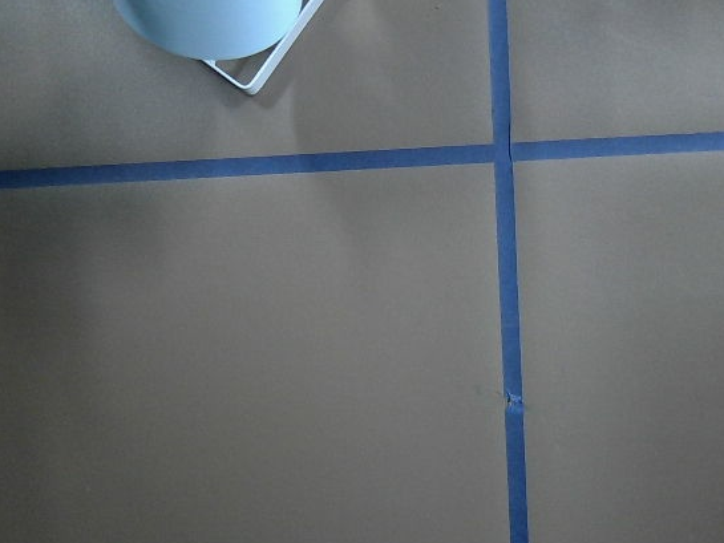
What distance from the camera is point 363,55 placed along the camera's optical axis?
12.91 inches

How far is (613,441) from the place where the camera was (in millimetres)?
328

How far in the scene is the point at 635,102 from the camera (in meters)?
0.321

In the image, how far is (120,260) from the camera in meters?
0.338

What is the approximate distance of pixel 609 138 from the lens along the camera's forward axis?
1.059ft

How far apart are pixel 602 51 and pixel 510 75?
4.9cm

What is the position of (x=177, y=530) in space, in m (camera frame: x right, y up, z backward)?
(-0.101, -0.142, -0.342)

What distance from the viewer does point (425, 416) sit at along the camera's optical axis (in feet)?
1.091

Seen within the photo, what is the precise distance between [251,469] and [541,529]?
0.160 m

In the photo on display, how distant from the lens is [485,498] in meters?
0.332

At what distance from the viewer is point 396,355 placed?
332 millimetres

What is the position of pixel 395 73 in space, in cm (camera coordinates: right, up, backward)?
(1.8, 10.5, -32.7)

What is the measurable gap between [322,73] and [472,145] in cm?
8.8

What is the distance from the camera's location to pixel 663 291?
0.324 metres

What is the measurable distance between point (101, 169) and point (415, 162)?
0.169 metres

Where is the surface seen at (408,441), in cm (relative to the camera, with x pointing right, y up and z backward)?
(2.5, -9.2, -33.4)

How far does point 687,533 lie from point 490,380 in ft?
0.440

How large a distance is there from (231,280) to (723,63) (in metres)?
0.285
